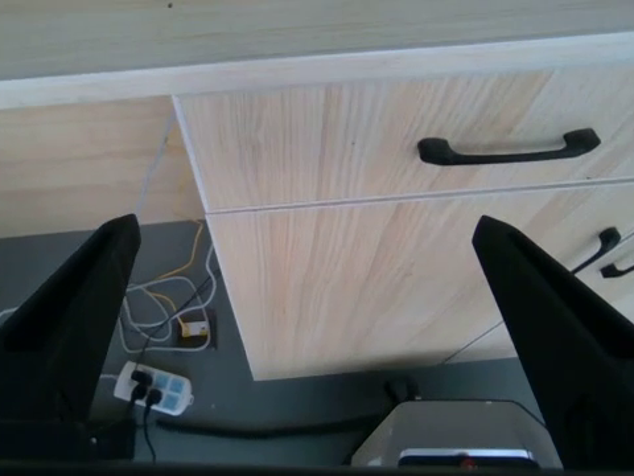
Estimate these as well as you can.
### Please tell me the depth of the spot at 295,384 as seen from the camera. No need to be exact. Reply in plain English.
In this image, the depth of the spot at 295,384 is roughly 966 mm.

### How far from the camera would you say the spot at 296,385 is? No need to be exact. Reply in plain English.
The image puts the spot at 296,385 at a depth of 965 mm.

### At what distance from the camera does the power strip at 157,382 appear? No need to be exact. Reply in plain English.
The z-distance from the camera to the power strip at 157,382 is 918 mm.

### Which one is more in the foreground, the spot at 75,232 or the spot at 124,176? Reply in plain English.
Checking the spot at 75,232 against the spot at 124,176, the one with less depth is the spot at 124,176.

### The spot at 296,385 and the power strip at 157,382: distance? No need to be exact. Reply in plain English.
A string stretched from the spot at 296,385 to the power strip at 157,382 would measure 302 mm.

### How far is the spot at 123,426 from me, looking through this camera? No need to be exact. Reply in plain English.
Relative to the camera, the spot at 123,426 sits at a depth of 873 mm.

